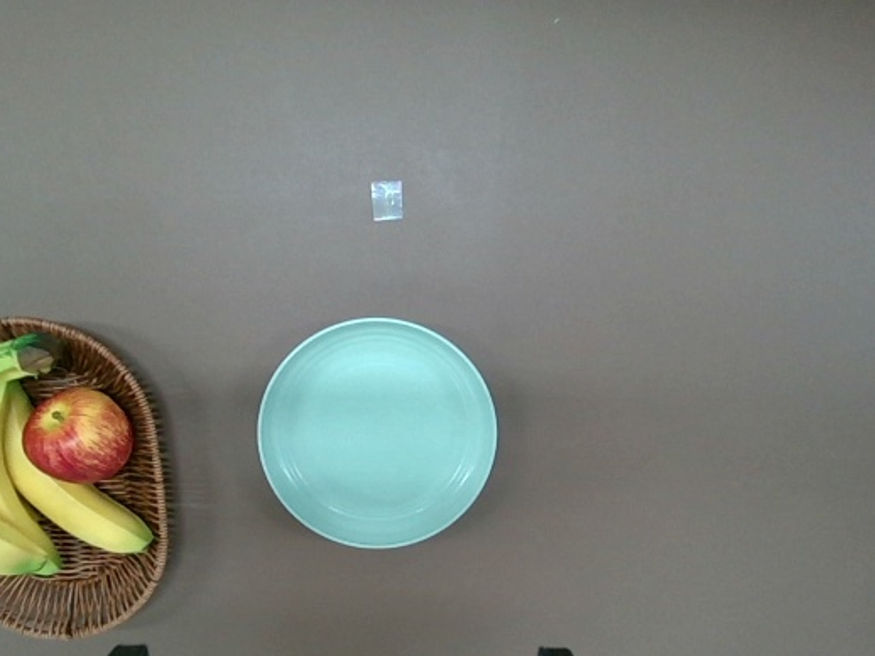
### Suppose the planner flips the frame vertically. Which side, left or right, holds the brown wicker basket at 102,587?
left

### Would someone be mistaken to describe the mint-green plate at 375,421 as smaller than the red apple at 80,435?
yes

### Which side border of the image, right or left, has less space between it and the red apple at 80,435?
left

